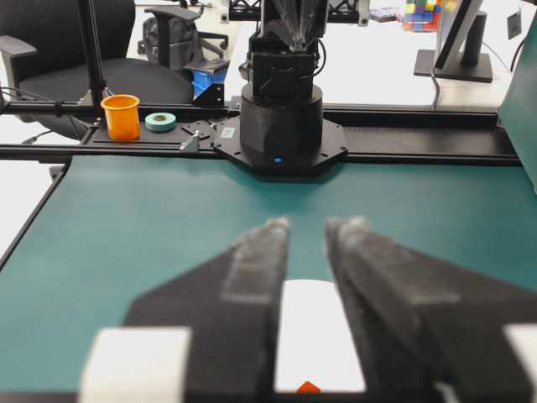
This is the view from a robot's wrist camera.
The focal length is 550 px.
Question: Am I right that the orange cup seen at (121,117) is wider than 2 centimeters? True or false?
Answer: True

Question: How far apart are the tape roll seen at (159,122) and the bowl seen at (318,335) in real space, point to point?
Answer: About 47.2 centimeters

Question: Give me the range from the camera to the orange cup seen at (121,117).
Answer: About 78.4 centimeters

